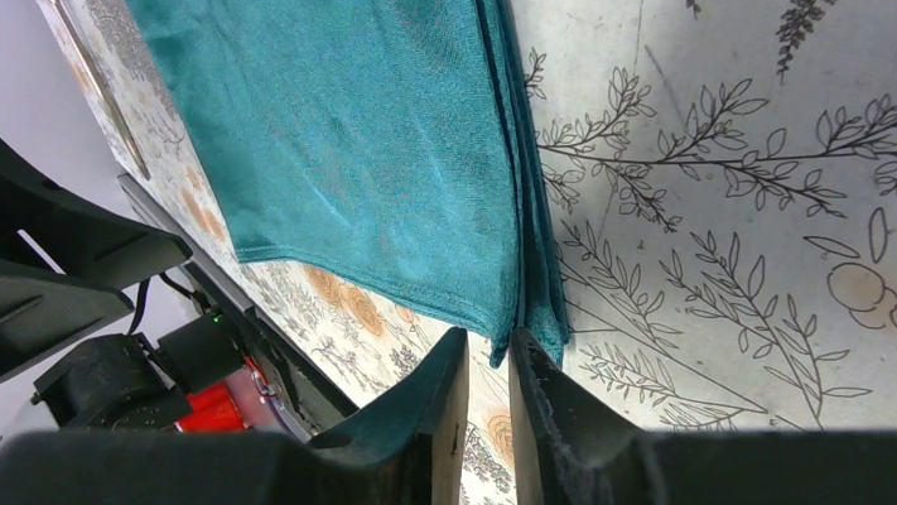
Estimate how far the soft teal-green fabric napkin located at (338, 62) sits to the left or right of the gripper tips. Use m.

Left by 0.048 m

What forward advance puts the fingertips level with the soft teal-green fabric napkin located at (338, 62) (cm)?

8.0 cm

